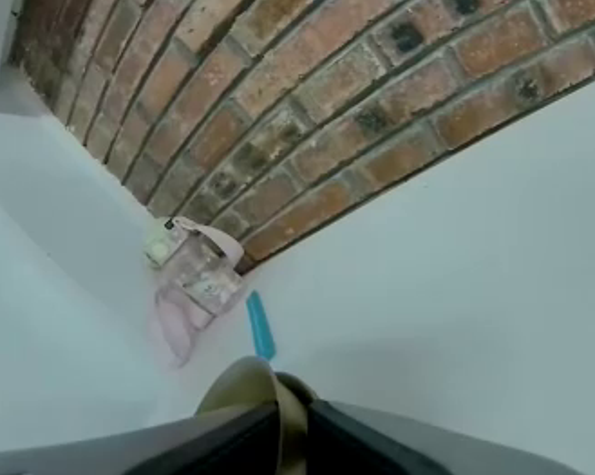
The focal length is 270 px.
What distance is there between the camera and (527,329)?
0.378ft

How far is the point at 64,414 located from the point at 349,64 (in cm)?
60.3

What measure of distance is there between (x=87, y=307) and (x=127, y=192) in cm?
24.2

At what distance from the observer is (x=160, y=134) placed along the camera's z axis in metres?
0.41

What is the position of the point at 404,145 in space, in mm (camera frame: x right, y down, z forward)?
(134, -119, 329)

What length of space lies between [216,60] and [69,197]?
1.180 feet

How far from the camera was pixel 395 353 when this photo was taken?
6.57 inches

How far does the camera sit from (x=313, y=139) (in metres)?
0.36

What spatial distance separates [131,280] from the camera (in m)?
0.44

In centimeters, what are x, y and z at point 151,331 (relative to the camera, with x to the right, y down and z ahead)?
(-25.7, 15.9, 42.2)

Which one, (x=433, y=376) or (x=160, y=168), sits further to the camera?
(x=160, y=168)

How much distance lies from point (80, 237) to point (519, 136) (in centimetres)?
65.4

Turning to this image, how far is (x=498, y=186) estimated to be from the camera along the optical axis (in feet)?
0.71

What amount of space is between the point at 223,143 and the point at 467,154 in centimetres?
33.0

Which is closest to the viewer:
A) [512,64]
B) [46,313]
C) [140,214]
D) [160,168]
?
[512,64]

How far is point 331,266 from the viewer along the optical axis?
31.9 centimetres

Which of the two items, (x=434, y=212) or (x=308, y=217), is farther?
(x=308, y=217)

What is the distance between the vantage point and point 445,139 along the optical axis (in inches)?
12.21

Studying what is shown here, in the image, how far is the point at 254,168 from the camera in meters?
0.41

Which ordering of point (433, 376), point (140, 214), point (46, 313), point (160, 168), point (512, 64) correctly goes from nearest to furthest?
point (433, 376), point (512, 64), point (46, 313), point (160, 168), point (140, 214)

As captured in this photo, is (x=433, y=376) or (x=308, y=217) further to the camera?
(x=308, y=217)

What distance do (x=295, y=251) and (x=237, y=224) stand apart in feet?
0.39

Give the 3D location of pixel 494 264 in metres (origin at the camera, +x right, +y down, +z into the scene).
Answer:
(0.136, 0.016, 0.163)
